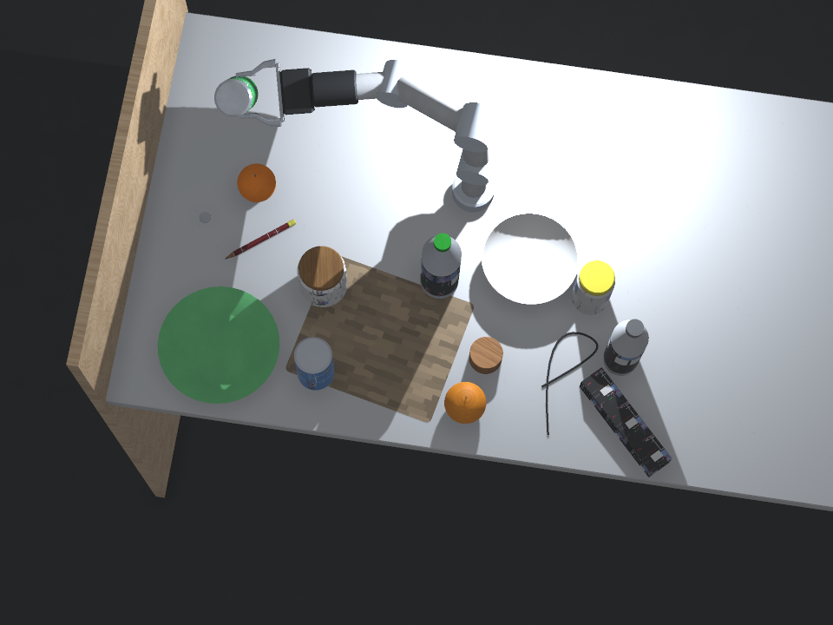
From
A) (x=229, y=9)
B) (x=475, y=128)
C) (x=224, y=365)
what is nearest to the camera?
(x=475, y=128)

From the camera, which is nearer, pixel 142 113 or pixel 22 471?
pixel 142 113

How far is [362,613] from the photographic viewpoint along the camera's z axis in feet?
12.492

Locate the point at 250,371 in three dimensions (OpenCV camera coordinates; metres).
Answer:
(-0.298, 0.105, 3.082)

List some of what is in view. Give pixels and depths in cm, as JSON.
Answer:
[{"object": "can", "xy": [314, 363], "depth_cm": 297.0}, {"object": "jar", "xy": [593, 287], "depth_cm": 301.6}]

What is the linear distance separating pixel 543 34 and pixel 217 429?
1.258 m

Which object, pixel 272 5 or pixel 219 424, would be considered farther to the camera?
pixel 272 5

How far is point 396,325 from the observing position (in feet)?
10.234

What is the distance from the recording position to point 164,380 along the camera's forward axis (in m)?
3.083

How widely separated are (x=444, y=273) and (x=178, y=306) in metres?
0.494

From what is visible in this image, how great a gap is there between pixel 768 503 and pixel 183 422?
134.1cm

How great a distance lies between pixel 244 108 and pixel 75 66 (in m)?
1.331

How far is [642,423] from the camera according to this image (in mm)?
3033

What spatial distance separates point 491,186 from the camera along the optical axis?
10.382ft

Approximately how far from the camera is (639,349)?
2.959 m

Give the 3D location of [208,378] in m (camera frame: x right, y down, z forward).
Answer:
(-0.372, 0.117, 3.082)

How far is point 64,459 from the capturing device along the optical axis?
3.901 metres

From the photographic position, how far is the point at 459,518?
387.3 cm
